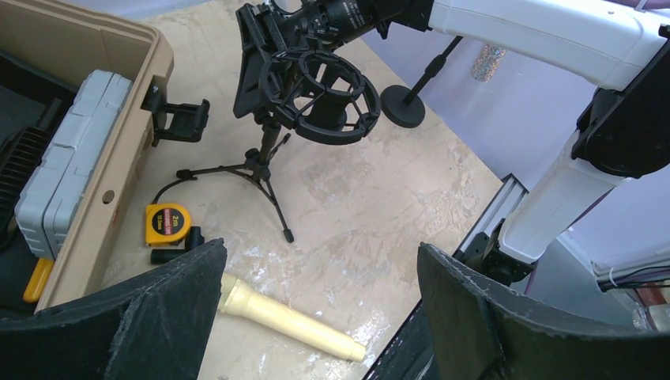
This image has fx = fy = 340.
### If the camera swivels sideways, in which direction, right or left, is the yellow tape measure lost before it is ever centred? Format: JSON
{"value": "right"}

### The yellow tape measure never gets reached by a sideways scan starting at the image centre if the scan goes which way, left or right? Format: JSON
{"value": "right"}

